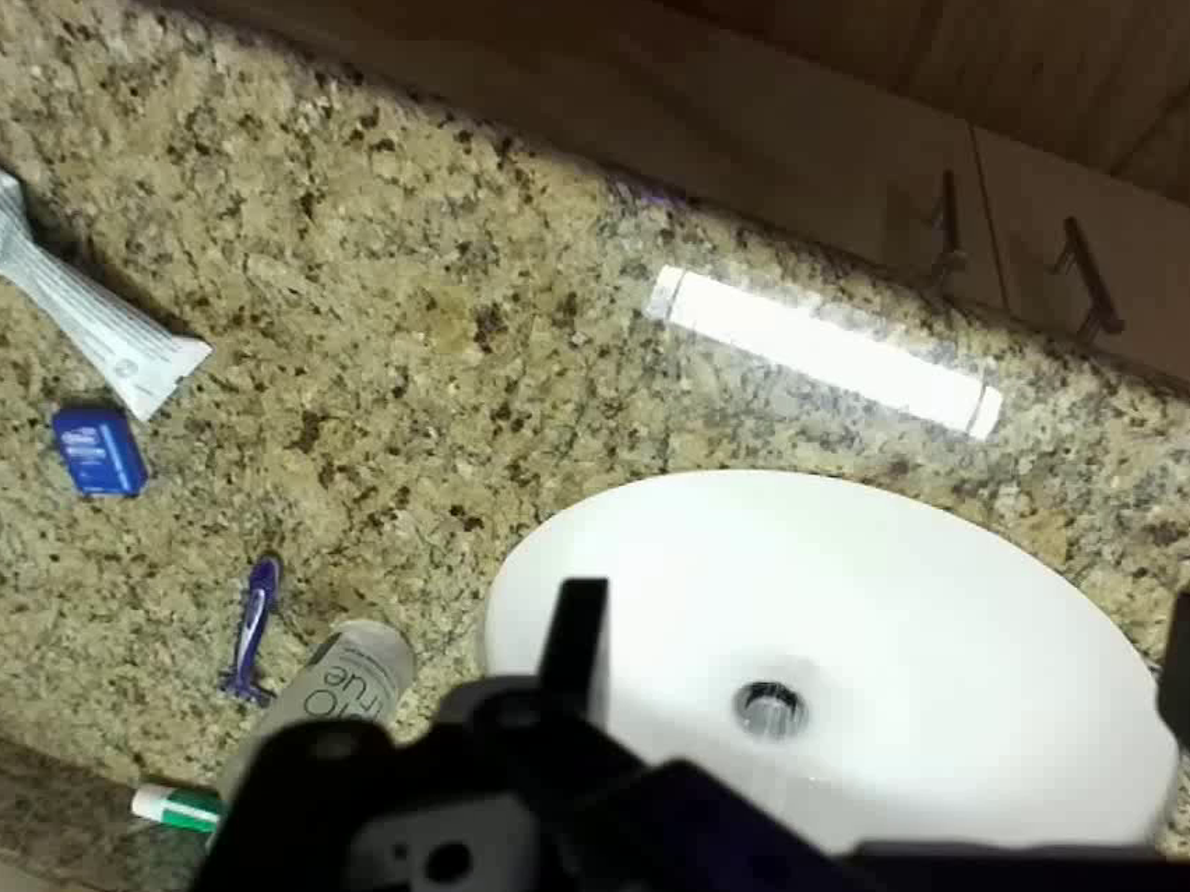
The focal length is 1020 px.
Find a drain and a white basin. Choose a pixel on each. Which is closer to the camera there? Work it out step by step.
Drain: at (767, 705), depth ≈ 64.0 cm
White basin: at (798, 580), depth ≈ 57.8 cm
Comparison: 57.8 < 64.0
Closer: white basin
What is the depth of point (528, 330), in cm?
51.5
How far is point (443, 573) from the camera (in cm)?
60.3
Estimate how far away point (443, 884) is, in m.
0.112
